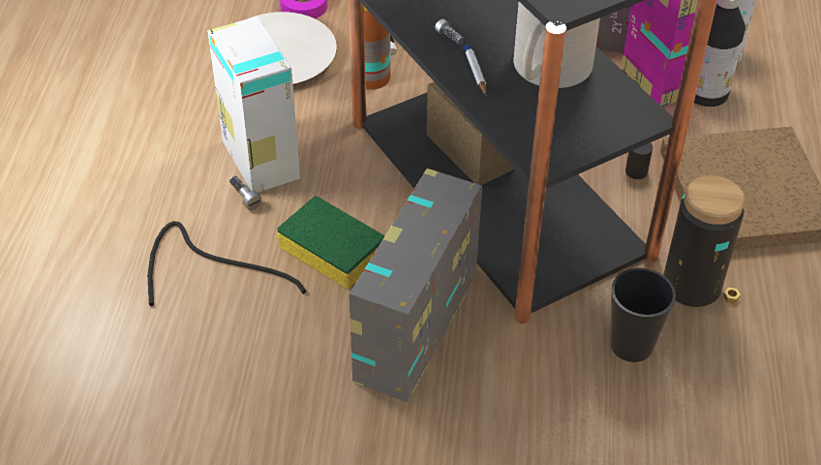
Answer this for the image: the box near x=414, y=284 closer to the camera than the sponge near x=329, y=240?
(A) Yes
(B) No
A
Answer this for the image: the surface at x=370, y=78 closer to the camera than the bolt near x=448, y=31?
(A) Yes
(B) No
B
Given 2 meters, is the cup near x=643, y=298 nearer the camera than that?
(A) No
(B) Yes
B
